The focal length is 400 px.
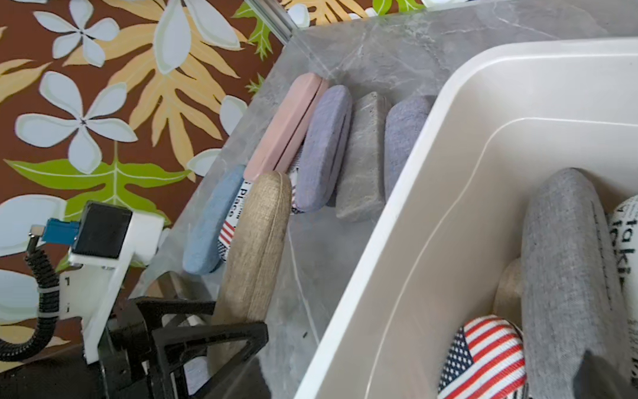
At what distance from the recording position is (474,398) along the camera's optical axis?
0.799ft

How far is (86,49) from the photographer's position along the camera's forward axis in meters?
0.69

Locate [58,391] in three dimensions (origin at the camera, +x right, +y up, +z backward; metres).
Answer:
(-0.150, -0.105, -0.291)

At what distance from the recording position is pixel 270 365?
0.47 metres

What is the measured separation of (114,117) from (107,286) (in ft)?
1.66

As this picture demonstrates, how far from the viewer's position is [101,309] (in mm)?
297

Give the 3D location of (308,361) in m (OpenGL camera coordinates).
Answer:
(-0.006, -0.155, -0.444)

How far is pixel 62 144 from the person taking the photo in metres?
0.70

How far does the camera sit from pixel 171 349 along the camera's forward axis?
11.60 inches

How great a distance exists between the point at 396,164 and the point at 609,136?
0.24 meters

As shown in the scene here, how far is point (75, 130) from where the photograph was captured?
702 mm

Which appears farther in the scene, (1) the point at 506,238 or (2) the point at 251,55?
(2) the point at 251,55

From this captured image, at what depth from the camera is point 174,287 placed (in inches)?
23.77

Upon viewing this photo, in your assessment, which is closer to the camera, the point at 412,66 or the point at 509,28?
the point at 509,28

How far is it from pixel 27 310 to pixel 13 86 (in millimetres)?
302

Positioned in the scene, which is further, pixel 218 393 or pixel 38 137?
pixel 38 137

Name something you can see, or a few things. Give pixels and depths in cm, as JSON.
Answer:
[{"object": "grey case", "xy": [566, 284], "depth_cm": 20.5}]

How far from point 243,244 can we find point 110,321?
9.6 cm
